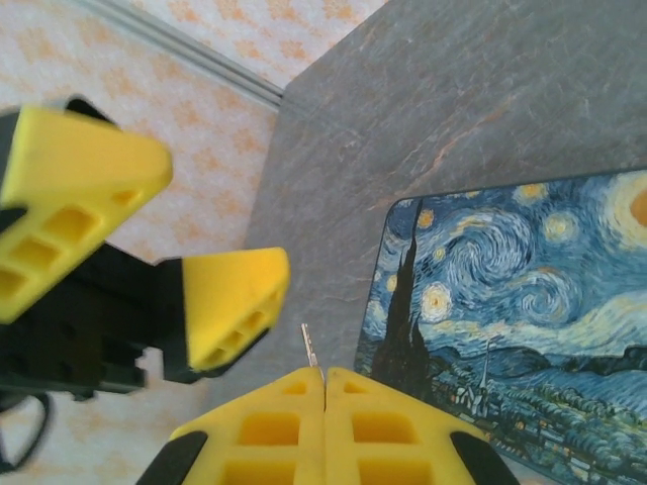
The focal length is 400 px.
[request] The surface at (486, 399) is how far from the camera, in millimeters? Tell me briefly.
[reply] That's 184 mm.
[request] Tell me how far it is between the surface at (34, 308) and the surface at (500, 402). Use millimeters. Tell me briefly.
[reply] I get 194 mm.
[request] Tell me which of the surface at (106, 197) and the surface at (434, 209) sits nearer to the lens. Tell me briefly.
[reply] Going with the surface at (106, 197).
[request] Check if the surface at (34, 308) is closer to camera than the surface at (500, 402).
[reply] yes
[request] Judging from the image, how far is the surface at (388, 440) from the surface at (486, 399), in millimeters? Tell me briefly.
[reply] The distance is about 133 mm.
